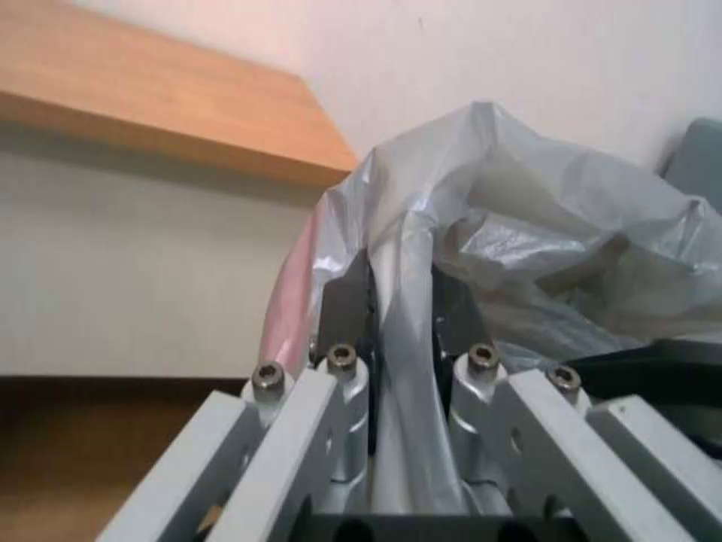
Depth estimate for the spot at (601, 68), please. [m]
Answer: 0.687 meters.
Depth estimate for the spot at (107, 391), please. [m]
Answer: 0.534 meters.
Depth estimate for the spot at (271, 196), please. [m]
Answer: 0.263 meters.
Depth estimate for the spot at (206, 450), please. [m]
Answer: 0.070 meters.
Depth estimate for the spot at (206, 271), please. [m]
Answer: 0.272 meters.
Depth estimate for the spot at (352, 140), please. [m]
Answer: 0.599 meters.
